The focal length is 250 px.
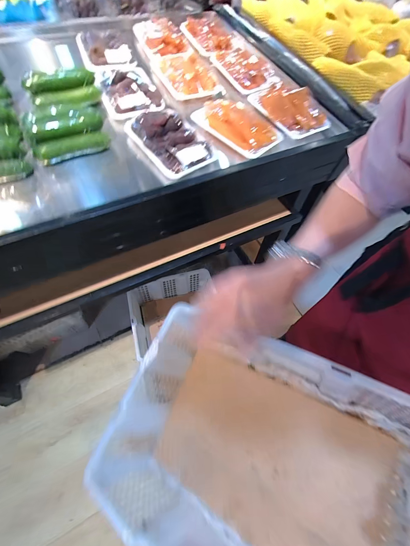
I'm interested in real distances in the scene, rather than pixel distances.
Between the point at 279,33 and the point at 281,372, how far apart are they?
93.7cm

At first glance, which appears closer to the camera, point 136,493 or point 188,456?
point 136,493

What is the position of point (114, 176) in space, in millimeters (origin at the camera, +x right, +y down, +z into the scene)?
(-175, -187, 475)

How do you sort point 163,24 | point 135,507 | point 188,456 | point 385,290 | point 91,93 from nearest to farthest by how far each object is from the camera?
point 385,290
point 135,507
point 188,456
point 91,93
point 163,24

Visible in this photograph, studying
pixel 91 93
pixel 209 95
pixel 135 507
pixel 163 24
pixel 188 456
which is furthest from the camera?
pixel 163 24

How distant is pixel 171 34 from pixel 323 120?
47.4cm

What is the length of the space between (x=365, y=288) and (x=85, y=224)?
461mm

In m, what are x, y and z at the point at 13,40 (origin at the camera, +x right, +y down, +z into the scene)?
(-0.522, -0.636, 0.675)

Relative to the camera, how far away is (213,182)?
448mm

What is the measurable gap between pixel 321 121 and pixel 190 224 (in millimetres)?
388

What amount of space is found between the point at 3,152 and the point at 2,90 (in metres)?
0.227

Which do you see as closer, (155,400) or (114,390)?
(155,400)

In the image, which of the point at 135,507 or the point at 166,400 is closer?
the point at 135,507

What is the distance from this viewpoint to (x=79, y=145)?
463 mm

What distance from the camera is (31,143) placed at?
437mm

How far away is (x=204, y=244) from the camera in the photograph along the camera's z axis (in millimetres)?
647

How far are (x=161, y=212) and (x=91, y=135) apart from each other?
0.196 metres

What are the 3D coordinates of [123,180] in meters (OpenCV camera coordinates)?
(-0.156, -0.177, 0.475)

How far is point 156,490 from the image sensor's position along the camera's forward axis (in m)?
0.466

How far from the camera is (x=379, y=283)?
385 mm

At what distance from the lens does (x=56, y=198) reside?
1.420ft

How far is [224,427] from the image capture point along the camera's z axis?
0.513 m

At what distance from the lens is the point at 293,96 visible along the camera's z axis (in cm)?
58.3
